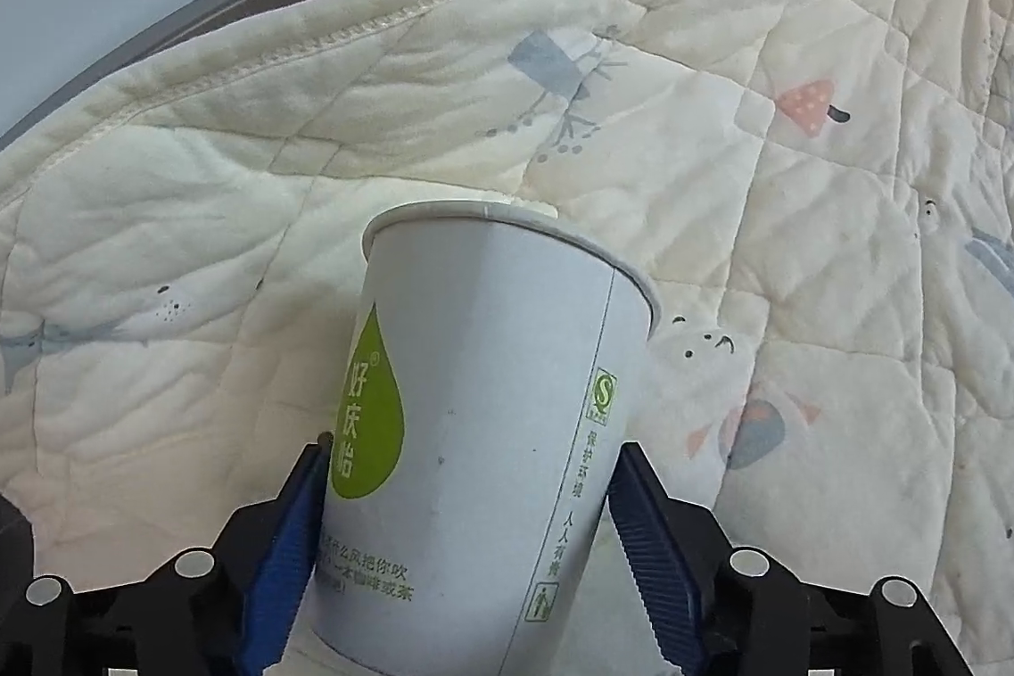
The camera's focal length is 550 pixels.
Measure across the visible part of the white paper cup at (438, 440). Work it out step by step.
Real size ~ 5.3 cm
Opposite edges: (335, 425), (611, 467)
Apparent size = sqrt((611 - 335)**2 + (467 - 425)**2) = 279 px
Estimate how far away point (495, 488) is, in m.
0.09
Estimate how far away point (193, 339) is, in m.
0.15
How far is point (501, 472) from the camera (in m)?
0.09
